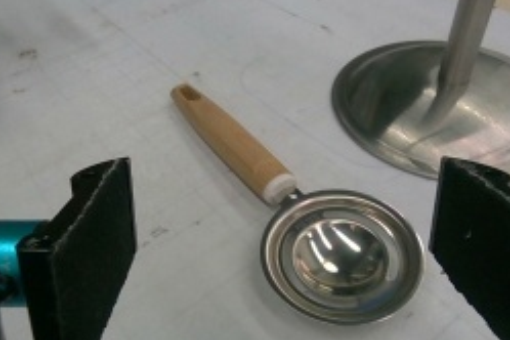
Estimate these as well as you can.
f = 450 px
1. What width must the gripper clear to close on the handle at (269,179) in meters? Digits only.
0.021
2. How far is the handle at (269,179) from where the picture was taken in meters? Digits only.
0.229
